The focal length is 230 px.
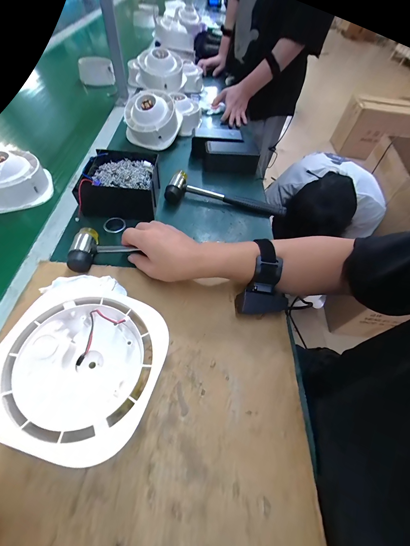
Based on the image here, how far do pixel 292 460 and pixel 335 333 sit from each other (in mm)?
1034

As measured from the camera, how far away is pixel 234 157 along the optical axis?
1.780 feet

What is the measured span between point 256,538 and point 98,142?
0.794 m

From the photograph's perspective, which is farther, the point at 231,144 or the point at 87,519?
the point at 231,144

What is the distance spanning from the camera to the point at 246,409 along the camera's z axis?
0.907 ft

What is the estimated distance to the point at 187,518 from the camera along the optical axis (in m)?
0.223

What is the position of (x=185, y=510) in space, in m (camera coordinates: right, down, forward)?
(-0.019, 0.236, 0.226)

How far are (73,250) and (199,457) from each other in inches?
12.67

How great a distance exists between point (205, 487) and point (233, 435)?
5.5 centimetres

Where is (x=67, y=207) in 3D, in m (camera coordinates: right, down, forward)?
(-0.265, -0.126, 0.440)

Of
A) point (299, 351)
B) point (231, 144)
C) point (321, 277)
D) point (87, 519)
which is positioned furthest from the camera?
point (231, 144)

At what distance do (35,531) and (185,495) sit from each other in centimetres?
13.9

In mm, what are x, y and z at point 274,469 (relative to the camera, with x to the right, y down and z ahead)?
(75, 213, 247)

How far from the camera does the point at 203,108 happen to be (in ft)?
2.500

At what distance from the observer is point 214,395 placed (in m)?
0.283

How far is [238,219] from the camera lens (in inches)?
19.00

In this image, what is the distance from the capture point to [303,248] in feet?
1.061

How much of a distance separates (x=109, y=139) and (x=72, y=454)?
682 millimetres

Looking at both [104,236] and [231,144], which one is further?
[231,144]

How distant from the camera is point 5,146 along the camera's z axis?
735 millimetres

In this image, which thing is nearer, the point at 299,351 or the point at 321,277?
the point at 321,277

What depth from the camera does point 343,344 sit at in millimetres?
1112

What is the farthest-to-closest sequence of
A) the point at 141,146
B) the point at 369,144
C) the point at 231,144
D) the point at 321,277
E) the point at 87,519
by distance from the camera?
the point at 369,144
the point at 141,146
the point at 231,144
the point at 321,277
the point at 87,519
